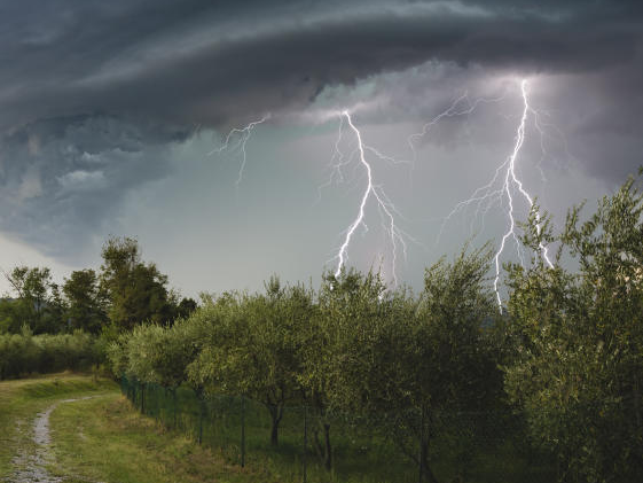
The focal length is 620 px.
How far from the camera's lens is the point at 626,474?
18.3 meters

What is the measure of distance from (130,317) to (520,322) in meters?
68.6

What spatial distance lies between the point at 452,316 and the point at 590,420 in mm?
4514

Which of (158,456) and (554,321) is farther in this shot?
(158,456)

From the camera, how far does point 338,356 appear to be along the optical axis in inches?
736

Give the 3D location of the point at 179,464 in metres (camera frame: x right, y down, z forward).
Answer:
(-5.34, 8.29, 23.36)

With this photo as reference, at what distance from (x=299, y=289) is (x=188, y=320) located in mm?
13038

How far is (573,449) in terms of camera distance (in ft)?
53.7

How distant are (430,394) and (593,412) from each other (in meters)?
4.39

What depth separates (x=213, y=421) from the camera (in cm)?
2673

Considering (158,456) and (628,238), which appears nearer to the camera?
(628,238)

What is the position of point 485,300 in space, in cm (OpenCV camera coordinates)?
(482, 174, 1877)

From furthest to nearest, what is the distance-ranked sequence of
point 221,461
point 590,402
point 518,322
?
point 221,461 → point 518,322 → point 590,402

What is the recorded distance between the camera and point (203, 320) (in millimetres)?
35889

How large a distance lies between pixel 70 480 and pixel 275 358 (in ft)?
28.2

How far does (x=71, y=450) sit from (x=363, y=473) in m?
14.1

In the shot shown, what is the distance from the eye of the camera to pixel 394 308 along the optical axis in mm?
19070

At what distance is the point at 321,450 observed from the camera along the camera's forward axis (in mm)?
23649

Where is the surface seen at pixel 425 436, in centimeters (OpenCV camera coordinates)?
(232, 439, 1431)

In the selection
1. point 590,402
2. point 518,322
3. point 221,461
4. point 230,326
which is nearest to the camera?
point 590,402

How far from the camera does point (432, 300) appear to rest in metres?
18.5

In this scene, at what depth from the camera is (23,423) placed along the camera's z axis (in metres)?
36.3

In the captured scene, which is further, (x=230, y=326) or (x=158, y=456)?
(x=230, y=326)
